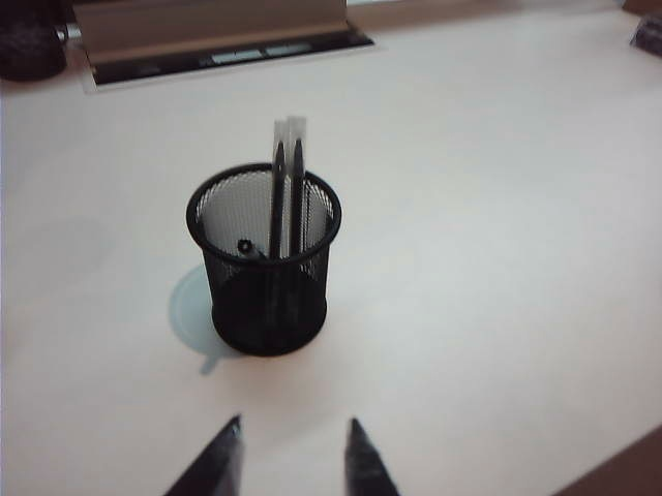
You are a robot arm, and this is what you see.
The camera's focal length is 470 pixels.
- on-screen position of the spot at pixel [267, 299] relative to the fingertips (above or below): above
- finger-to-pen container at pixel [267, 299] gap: 18.9 centimetres
